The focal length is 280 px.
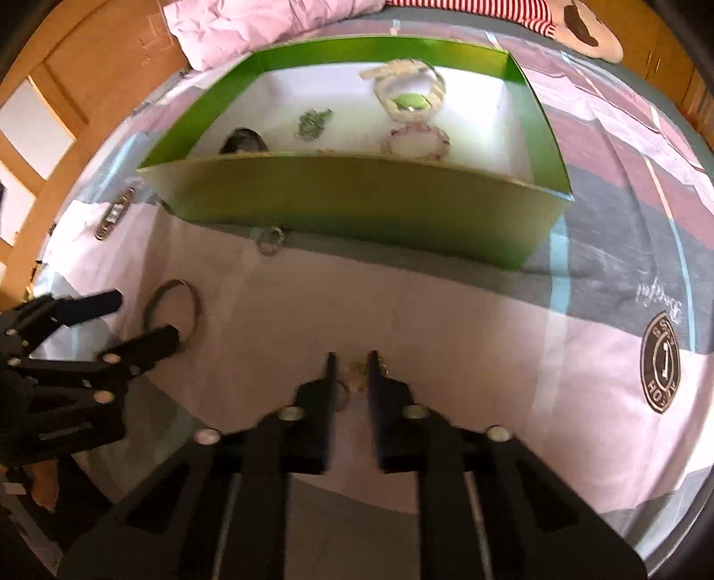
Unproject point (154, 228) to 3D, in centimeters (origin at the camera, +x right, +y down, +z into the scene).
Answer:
(-18.0, -5.7, 19.8)

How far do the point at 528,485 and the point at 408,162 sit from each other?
119 millimetres

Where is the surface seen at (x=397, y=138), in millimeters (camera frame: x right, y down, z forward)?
(39, -130, 207)

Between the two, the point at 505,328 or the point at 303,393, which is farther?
the point at 505,328

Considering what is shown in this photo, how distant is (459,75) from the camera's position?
0.194 m

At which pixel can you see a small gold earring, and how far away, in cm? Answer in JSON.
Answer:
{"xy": [357, 371], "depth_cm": 14.4}

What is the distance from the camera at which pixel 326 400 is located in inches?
3.43

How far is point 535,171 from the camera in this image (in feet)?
0.422

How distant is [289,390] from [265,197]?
113 mm

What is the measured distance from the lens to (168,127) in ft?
1.021

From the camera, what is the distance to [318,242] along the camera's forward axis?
177 millimetres

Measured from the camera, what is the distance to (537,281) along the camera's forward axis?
0.473 ft

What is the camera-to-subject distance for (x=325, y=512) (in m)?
0.116

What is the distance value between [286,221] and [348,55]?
0.202 meters

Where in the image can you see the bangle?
[196,303]

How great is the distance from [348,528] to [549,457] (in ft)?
0.399

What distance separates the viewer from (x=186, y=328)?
0.557ft

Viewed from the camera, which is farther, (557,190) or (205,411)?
(205,411)

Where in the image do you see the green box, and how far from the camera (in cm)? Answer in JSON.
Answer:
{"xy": [357, 200], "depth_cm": 13.6}

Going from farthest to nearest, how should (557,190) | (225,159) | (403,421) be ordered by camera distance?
(225,159) → (557,190) → (403,421)
